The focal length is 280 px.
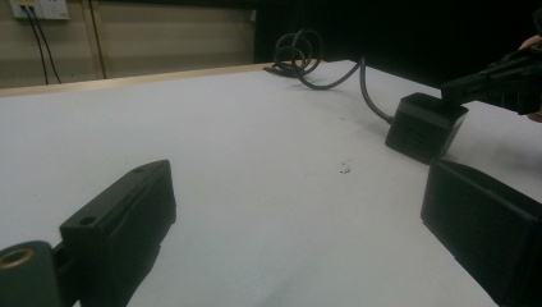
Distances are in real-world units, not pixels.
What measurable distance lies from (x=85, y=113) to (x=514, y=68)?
1.489ft

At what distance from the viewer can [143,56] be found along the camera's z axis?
4.417 ft

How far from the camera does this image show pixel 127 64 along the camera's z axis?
1.324 meters

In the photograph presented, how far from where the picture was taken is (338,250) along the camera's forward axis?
191mm

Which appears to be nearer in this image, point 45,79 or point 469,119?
point 469,119

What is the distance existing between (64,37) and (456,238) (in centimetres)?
149.4

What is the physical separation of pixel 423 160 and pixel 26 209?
0.356 metres

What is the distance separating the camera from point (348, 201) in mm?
236

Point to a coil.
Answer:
[298,50]

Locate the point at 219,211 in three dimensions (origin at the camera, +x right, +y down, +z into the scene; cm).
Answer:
(-3.9, 4.3, 20.7)

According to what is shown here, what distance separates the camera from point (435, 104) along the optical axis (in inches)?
11.82

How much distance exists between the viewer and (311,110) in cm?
39.5

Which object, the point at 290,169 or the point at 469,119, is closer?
the point at 290,169

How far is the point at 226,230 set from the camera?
0.193 meters

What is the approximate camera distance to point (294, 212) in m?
0.217

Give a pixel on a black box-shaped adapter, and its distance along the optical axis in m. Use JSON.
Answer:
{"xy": [425, 125], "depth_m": 0.289}

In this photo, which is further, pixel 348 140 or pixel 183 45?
pixel 183 45

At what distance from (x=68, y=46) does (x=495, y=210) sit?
4.940 feet

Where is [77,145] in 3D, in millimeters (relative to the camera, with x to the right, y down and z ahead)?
(-179, -8, 255)
